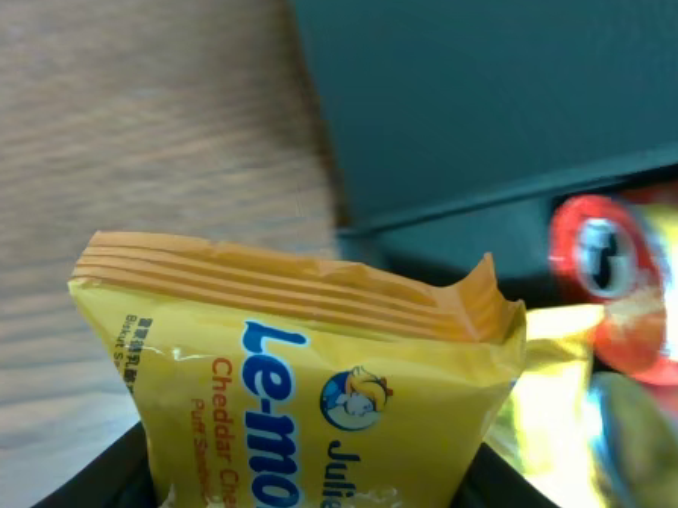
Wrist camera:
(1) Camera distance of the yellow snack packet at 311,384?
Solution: 60 millimetres
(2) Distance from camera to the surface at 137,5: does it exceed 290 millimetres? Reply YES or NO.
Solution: NO
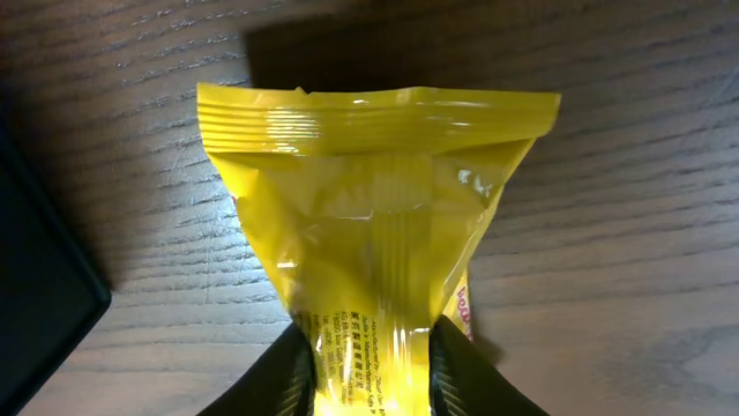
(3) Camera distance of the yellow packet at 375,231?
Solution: 78 millimetres
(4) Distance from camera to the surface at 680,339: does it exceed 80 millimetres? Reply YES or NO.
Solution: YES
